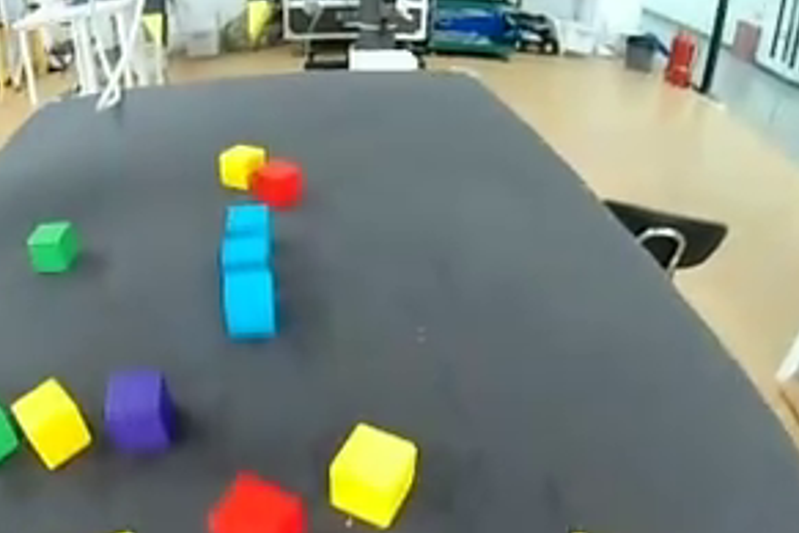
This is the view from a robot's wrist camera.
### Told to pick the object farther right in the photo, which should the robot choose: the yellow cube at [372, 476] or the purple cube at [141, 407]?
A. the purple cube
B. the yellow cube
B.

### Would moving the purple cube at [141, 407] a bit to the right, as the camera sees it, bring it sideways closer to the yellow cube at [372, 476]?
A. yes
B. no
A.

